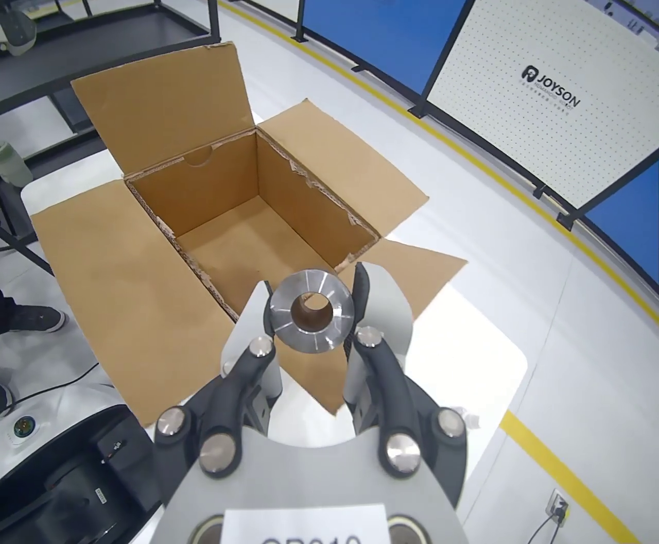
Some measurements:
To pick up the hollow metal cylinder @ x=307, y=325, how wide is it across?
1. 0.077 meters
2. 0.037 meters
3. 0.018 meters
2. 0.037 meters
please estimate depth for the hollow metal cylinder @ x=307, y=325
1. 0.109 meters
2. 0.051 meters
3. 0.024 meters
1. 0.109 meters
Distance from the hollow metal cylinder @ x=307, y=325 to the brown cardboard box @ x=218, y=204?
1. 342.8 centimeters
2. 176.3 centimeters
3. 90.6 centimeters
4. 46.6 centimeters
4. 46.6 centimeters
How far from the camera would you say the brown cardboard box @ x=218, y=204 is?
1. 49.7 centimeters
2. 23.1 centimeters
1. 49.7 centimeters
